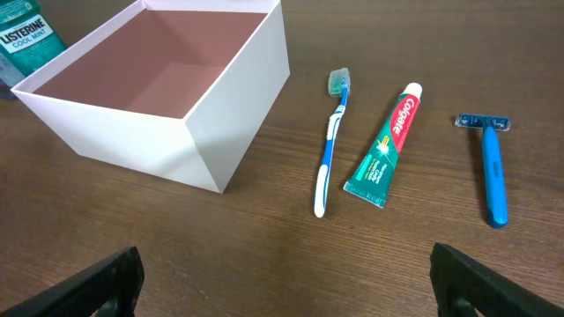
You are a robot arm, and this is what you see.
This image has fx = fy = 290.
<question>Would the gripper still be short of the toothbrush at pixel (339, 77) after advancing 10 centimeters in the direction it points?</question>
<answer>yes</answer>
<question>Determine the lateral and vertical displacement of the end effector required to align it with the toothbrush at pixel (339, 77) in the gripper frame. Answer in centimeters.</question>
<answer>right 6.7 centimeters, up 1.8 centimeters</answer>
